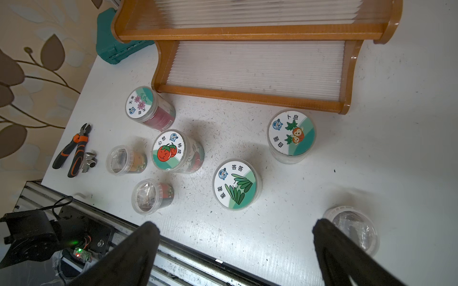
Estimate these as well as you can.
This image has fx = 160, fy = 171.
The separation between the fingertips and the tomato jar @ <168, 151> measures twenty-seven centimetres.
